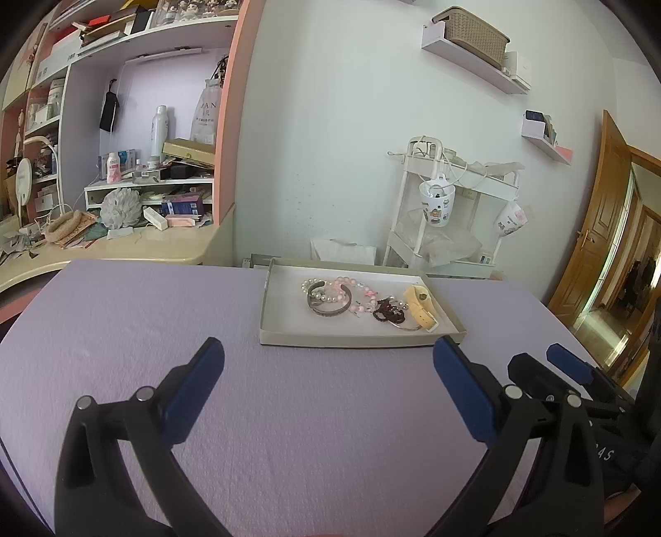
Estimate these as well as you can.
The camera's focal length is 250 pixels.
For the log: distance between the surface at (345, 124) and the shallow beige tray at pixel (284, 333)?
75.2 centimetres
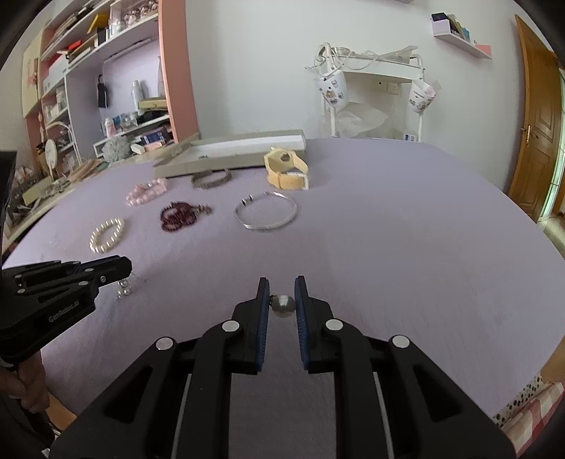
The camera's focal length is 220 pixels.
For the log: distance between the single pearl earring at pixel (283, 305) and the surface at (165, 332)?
9.1 centimetres
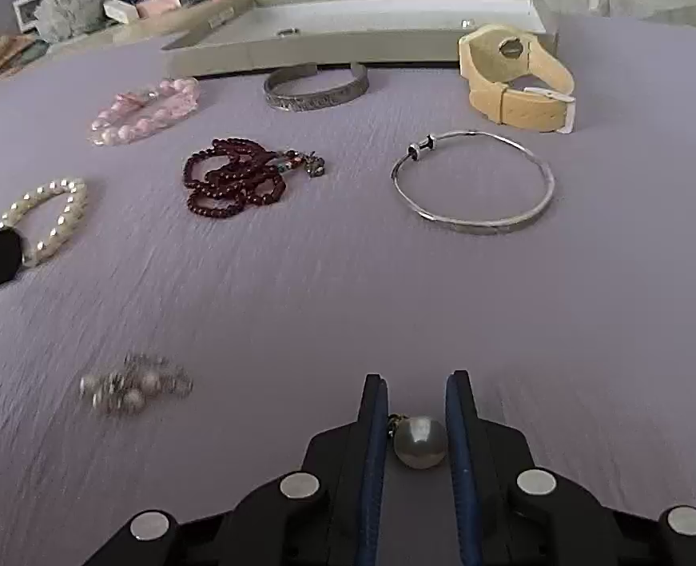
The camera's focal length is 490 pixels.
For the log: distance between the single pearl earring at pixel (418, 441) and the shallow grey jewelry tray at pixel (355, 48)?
27.1 centimetres
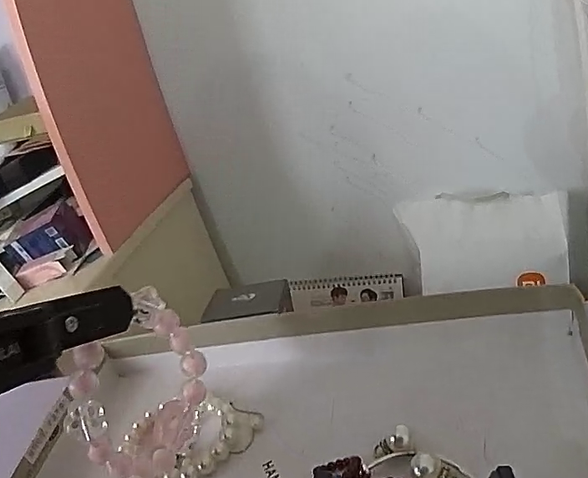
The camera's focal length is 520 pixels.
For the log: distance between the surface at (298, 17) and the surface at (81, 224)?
38.6 centimetres
